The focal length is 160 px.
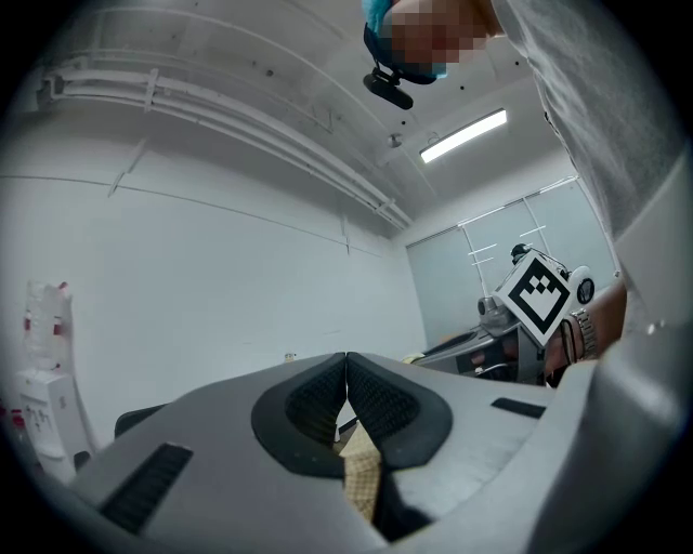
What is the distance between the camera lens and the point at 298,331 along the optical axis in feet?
4.37

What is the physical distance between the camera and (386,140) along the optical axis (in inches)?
83.96

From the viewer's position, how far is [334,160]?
1482 mm

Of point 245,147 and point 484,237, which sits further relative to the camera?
point 484,237

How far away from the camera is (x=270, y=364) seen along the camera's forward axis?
1.08m

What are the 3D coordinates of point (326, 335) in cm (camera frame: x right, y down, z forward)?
(-18.5, 59.3, 150.9)

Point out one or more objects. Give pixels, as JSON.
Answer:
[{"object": "cloth", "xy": [363, 475]}]

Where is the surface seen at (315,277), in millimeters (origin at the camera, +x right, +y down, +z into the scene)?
(-305, 31, 1638)

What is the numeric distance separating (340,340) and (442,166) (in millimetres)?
3403

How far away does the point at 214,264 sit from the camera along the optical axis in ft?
3.31

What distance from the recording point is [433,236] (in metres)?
2.57

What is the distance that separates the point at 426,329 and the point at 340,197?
2.54 meters

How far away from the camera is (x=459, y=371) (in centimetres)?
13.9

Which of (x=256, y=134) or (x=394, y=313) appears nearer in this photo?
(x=256, y=134)

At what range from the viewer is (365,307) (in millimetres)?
2013

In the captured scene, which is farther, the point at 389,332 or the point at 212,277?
the point at 389,332

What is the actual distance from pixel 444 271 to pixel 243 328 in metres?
2.71

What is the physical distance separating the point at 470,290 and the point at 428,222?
4.473ft
